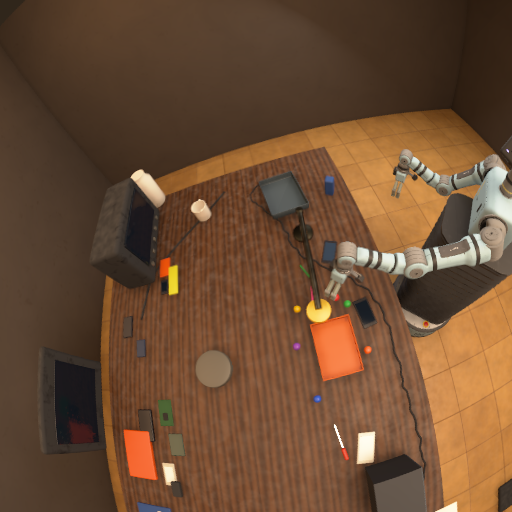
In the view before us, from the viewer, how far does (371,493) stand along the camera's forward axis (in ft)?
2.01

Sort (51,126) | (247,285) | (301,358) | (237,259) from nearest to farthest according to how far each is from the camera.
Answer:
(301,358)
(247,285)
(237,259)
(51,126)

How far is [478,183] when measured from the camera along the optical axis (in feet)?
2.57

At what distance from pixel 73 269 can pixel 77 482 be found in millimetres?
2022

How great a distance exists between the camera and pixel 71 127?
2.19 metres

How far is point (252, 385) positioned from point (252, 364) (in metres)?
0.10

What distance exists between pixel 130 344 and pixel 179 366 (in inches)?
14.17

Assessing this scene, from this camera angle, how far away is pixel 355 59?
2103 millimetres

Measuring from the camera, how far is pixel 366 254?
0.75 metres

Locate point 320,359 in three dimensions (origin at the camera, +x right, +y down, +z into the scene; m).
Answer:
(0.280, 0.449, 1.027)

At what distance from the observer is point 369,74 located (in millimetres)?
2265

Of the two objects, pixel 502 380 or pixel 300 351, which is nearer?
pixel 300 351

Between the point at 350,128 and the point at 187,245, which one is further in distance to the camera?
the point at 350,128

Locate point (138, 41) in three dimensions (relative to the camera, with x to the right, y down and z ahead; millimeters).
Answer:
(-1111, -2028, 1641)

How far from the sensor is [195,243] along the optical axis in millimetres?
1508

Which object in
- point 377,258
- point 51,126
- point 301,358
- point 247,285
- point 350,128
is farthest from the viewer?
point 350,128

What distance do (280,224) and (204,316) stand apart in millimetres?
647

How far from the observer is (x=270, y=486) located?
2.616 ft

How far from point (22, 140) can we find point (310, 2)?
304.3 cm

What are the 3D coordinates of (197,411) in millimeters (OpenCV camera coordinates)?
(-277, 737, 1040)

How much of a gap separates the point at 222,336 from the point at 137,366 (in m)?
0.54

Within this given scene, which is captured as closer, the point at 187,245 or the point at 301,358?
the point at 301,358

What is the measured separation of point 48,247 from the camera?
1.83m
